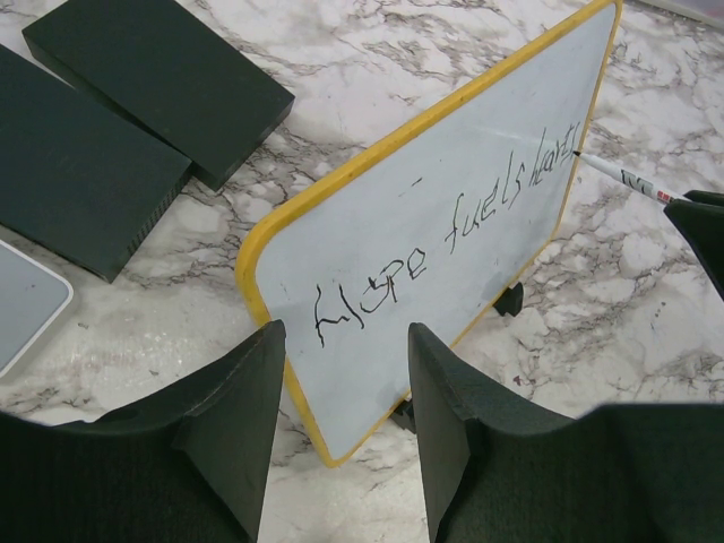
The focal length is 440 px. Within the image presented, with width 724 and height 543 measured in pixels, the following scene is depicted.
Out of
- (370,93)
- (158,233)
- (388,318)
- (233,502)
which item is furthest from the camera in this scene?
(370,93)

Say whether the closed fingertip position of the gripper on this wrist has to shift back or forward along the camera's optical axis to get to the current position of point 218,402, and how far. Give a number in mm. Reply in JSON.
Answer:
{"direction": "back", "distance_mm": 65}

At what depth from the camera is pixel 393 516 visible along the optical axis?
325 millimetres

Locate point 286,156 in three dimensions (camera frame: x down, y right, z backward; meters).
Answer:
(-0.100, -0.065, -0.367)

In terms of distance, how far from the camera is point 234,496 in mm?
93

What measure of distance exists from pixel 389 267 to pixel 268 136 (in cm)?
20.5

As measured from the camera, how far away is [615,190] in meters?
0.508

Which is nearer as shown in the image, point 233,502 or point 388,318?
point 233,502

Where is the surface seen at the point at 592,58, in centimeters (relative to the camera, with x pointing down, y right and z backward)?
(-13.9, 14.4, -27.9)

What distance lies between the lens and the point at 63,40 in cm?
30.1

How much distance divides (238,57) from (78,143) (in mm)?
136

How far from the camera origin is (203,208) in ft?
1.084

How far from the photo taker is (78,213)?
11.01 inches

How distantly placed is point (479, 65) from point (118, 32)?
347 mm

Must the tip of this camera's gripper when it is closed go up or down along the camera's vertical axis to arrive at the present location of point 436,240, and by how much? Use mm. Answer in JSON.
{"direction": "up", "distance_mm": 39}

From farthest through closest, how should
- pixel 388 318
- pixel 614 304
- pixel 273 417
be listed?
pixel 614 304
pixel 388 318
pixel 273 417

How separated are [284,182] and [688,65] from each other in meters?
0.645

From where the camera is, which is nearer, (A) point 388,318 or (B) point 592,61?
(A) point 388,318

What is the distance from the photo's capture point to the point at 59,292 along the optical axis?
26.8 cm

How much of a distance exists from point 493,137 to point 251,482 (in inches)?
7.92

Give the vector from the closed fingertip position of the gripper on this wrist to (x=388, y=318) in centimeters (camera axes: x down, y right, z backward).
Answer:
(0.4, 1.9, -9.7)

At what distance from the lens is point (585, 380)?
0.421 m

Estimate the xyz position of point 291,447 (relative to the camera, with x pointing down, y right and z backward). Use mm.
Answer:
(120, -52, -312)

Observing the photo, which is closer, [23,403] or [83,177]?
[23,403]

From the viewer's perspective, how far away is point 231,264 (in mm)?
328

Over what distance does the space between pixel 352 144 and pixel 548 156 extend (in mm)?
168

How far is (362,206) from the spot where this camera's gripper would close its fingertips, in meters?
0.056
